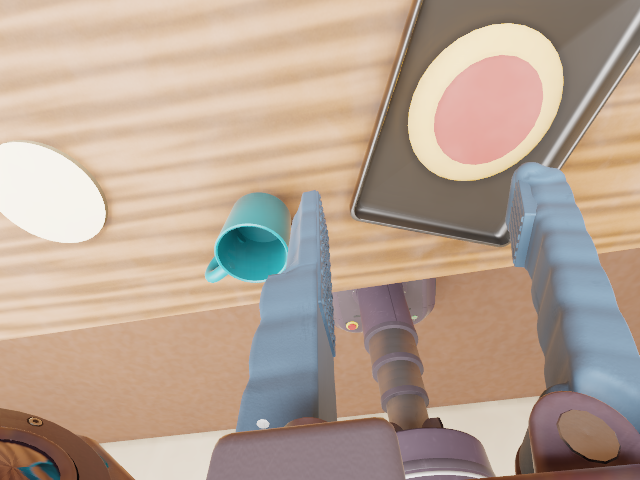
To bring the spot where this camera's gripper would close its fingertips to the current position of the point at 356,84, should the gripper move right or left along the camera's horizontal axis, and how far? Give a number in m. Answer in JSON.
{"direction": "right", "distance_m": 0.025}

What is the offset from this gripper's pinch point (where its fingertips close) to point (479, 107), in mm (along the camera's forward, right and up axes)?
(44, 116, 84)

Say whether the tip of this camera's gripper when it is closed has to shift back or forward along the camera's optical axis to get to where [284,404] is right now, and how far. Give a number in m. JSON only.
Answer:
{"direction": "back", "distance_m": 0.115}

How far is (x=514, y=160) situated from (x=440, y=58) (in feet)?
0.353

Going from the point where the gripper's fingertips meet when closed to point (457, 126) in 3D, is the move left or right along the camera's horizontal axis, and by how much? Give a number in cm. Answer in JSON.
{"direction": "right", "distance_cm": 10.3}

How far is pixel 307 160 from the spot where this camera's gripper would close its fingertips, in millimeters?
98

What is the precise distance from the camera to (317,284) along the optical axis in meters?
0.128

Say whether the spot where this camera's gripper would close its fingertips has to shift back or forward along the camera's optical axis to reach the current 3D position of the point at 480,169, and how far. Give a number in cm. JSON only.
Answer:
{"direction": "forward", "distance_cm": 7.6}

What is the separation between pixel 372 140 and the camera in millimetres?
258

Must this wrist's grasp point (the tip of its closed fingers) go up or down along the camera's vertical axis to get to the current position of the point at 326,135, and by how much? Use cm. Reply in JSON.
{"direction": "up", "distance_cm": 7.0}

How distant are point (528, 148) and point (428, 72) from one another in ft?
0.353

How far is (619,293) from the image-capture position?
1497 mm

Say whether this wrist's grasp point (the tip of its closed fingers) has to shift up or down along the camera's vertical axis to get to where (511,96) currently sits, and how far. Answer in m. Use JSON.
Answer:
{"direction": "up", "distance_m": 0.090}

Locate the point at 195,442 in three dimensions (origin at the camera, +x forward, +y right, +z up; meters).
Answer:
(2.138, -0.805, -1.309)

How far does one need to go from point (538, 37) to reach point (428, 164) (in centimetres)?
10.8

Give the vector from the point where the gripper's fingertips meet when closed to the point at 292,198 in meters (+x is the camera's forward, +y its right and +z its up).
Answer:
(0.102, -0.028, 0.023)

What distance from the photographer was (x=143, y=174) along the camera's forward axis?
290 mm

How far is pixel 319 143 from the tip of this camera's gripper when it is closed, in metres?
0.097

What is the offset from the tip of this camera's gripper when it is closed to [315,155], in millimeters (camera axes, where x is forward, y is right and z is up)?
(79, -7, 56)

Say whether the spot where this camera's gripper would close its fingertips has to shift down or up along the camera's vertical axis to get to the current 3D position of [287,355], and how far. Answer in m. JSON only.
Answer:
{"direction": "down", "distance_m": 0.051}
